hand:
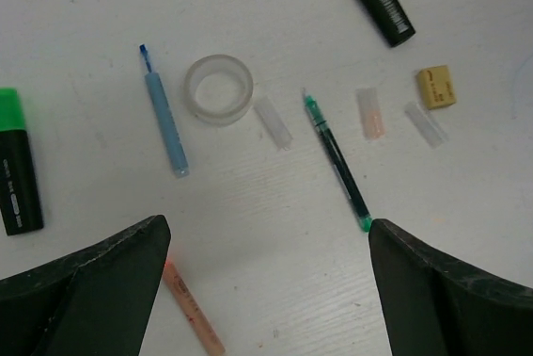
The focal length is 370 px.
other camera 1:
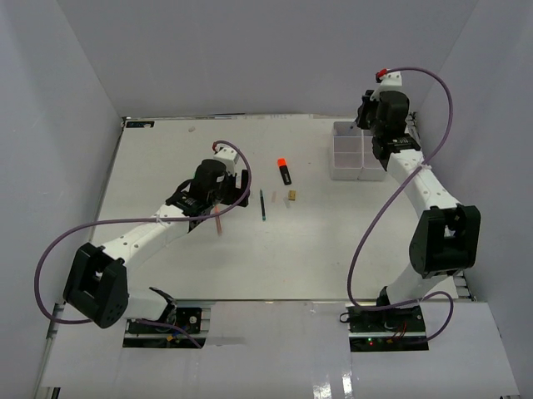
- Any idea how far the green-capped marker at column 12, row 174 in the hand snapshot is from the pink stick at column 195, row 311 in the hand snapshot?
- Around 6.3 inches
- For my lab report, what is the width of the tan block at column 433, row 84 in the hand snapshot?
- Around 1.0 inches
